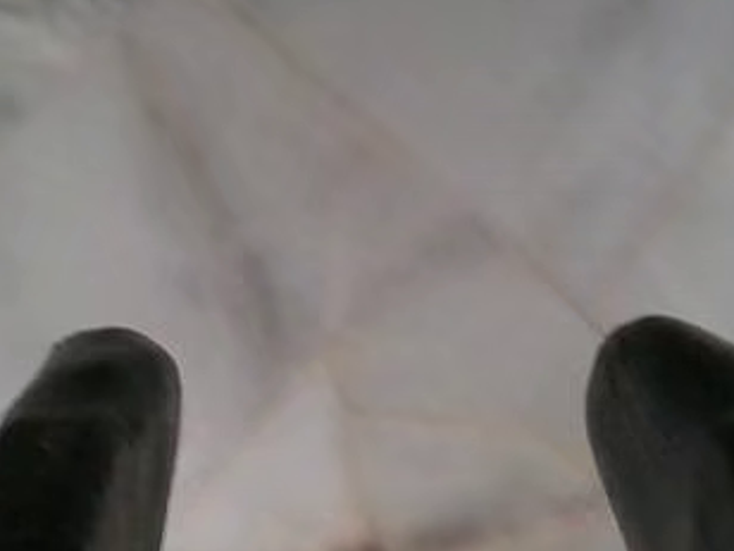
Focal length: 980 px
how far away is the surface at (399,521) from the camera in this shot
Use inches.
25.2 inches
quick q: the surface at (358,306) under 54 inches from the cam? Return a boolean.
True
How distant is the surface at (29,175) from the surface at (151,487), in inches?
28.8 inches
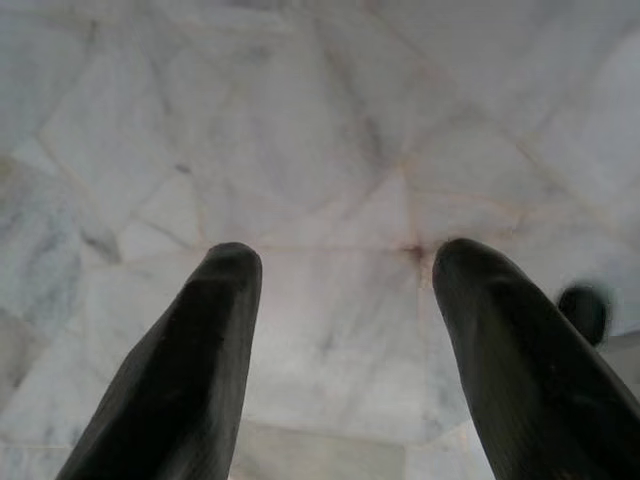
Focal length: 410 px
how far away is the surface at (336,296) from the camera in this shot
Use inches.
26.8 inches
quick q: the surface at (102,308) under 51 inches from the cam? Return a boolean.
True
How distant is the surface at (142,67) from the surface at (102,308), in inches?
19.9 inches
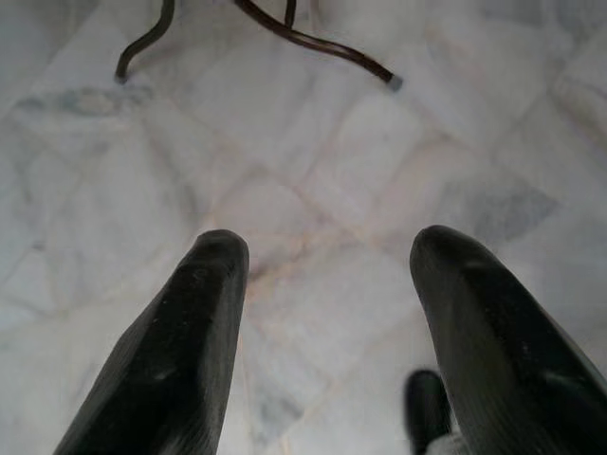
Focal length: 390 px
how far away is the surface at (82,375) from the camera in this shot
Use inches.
30.1 inches
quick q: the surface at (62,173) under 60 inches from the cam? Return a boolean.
True
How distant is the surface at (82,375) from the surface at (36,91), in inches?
26.9 inches
